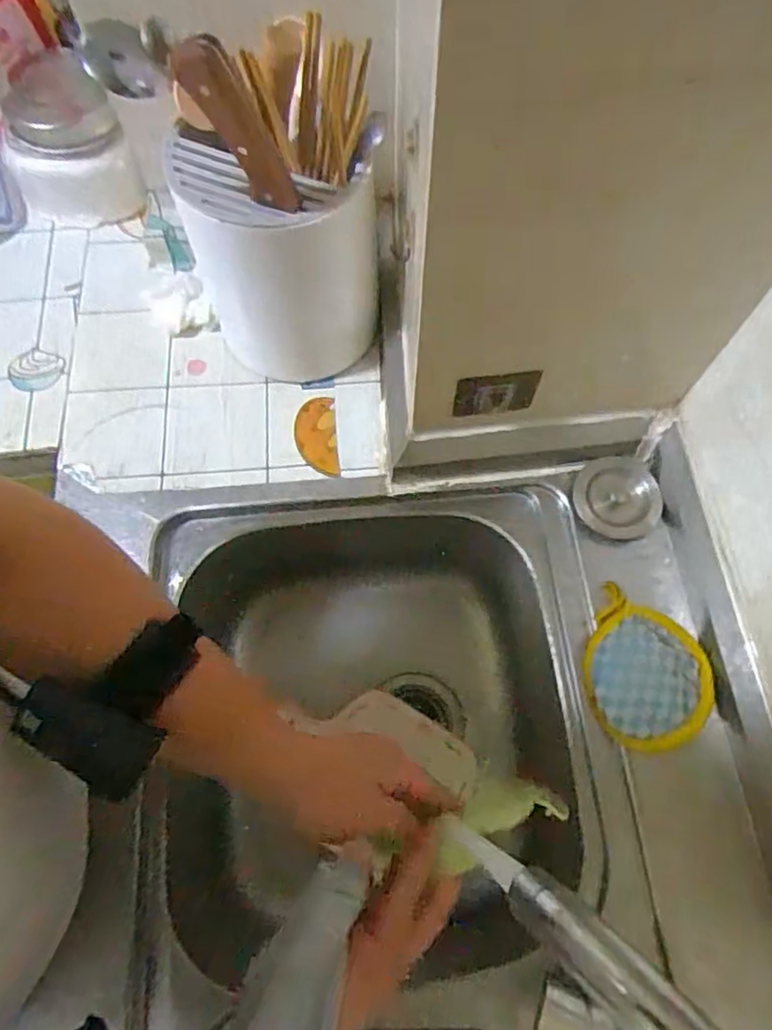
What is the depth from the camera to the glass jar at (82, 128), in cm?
67.6
